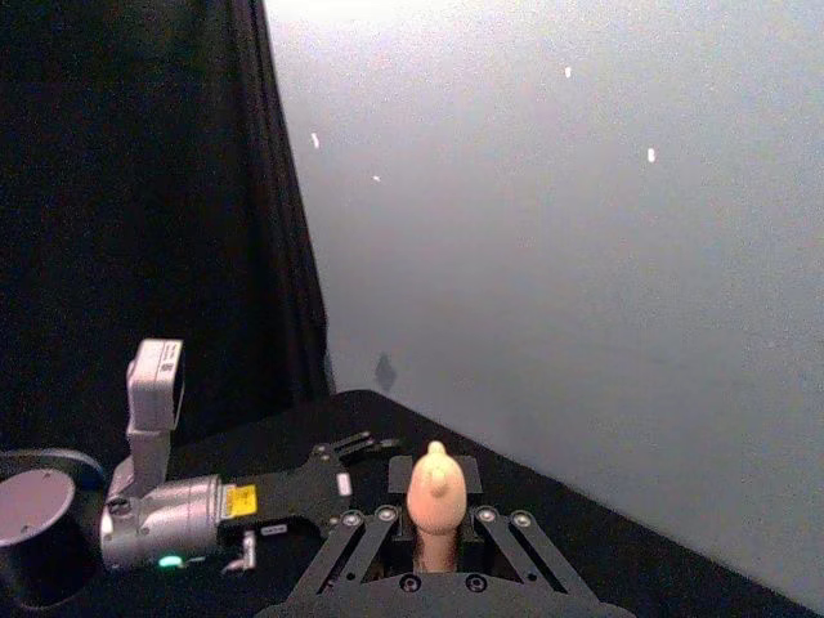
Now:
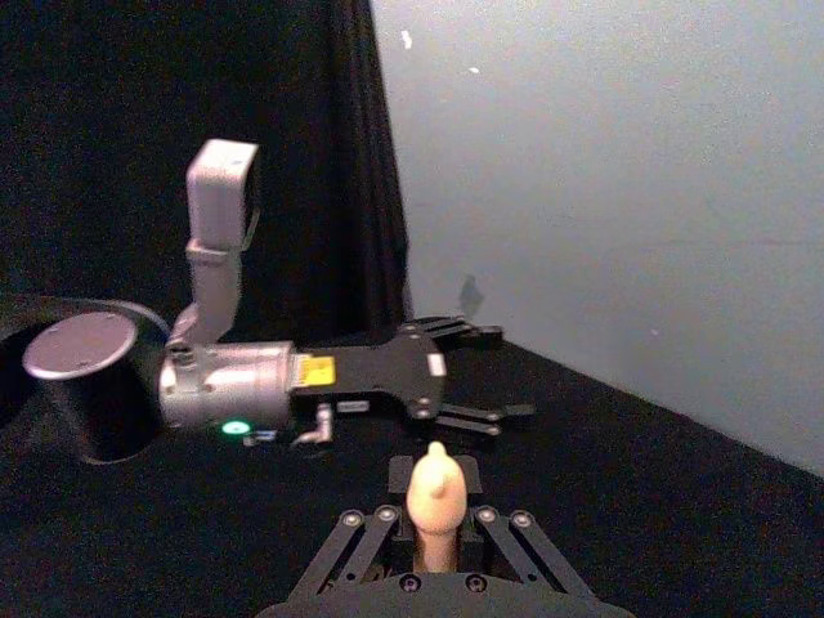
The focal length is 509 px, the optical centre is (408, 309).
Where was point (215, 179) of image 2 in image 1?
[150, 385]
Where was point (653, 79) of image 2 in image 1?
[517, 211]
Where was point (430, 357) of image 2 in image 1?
[338, 477]
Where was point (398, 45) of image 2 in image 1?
[308, 144]
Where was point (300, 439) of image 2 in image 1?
[229, 567]
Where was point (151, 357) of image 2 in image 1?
[90, 506]
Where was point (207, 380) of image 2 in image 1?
[144, 524]
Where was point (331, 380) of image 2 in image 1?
[253, 509]
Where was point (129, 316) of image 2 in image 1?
[67, 470]
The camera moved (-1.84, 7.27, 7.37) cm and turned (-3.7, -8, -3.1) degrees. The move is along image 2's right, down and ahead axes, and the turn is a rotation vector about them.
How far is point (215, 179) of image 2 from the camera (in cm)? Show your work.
Match in image 1: (150, 385)
Lens distortion: small
Corrected for the turn = (150, 385) rotated by (3.7, 8, 3.1) degrees = (233, 337)
Disparity in y = 337 - 179 = 158 px
Pixels from centre = 337 - 309 = 28 px
Depth = (focal length * move down - pixels from centre * move ahead) / disparity = (509 * 7.27 - 28 * 7.37) / 158 = (3700.43 - 206.36) / 158 = 3494.07 / 158 = 22.1 cm
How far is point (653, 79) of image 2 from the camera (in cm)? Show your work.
Match in image 1: (517, 211)
Lens distortion: small
Corrected for the turn = (517, 211) rotated by (3.7, 8, 3.1) degrees = (603, 180)
Disparity in y = 180 - 79 = 101 px
Pixels from centre = 180 - 309 = -129 px
Depth = (focal length * move down - pixels from centre * move ahead) / disparity = (509 * 7.27 - (-129) * 7.37) / 101 = (3700.43 - (-950.73)) / 101 = 4651.16 / 101 = 46.1 cm
